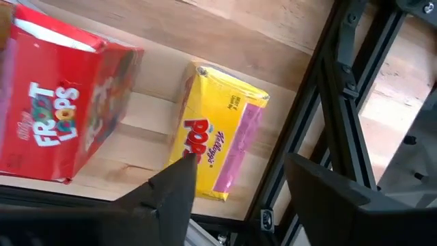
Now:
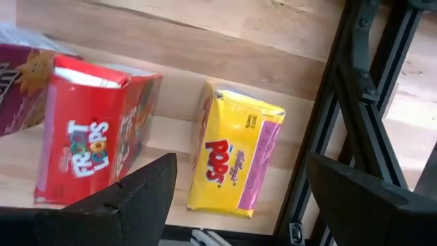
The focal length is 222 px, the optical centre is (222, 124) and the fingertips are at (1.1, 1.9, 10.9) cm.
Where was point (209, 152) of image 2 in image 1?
[188, 131]
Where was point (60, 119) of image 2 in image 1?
[20, 79]
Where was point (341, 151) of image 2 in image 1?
[316, 143]
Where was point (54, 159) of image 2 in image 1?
[11, 124]
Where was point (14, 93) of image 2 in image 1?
out of view
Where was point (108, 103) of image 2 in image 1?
[79, 67]
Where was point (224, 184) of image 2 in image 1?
[201, 165]
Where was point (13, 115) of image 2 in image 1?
out of view
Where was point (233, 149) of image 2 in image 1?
[213, 129]
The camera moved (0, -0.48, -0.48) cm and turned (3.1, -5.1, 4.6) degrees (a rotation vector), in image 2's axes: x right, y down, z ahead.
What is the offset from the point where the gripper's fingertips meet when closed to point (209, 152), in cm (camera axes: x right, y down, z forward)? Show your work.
Same point in image 1: (188, 131)
Lens distortion: small
Without the rotation = (188, 131) rotated by (-3.1, 5.1, -4.6) degrees = (209, 145)
Shift in y = 145 - 152 = -7 px, too small to triangulate
Depth by eye ≈ 12.9 cm
Right of the camera = (x - centre x) * depth / focal length = (209 - 222) * 12.9 / 222 = -0.8 cm
Down from the camera = (y - centre y) * depth / focal length = (152 - 124) * 12.9 / 222 = 1.6 cm
Offset = (right, down, depth) - fingertips = (-0.8, 1.6, 12.9) - (1.1, 1.9, 10.9) = (-1.9, -0.3, 2.0) cm
Is that point where the fingertips would close? no
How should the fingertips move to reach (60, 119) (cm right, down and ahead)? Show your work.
Same point in image 1: (20, 79)
Lens distortion: small
Without the rotation = (20, 79) rotated by (-3.1, 5.1, -4.6) degrees = (53, 108)
Shift in y = 108 - 119 = -11 px
Pixels from centre = 108 - 124 = -16 px
Depth = (focal length * move down - pixels from centre * move ahead) / shift = (222 * (-0.48) - (-16) * (-0.48)) / (-11) = (-106.56 - 7.68) / (-11) = -114.24 / (-11) = 10.4 cm
Right of the camera = (x - centre x) * depth / focal length = (60 - 222) * 10.4 / 222 = -7.6 cm
Down from the camera = (y - centre y) * depth / focal length = (119 - 124) * 10.4 / 222 = -0.2 cm
Offset = (right, down, depth) - fingertips = (-7.6, -0.2, 10.4) - (1.1, 1.9, 10.9) = (-8.7, -2.1, -0.5) cm
Is that point where the fingertips would close? no
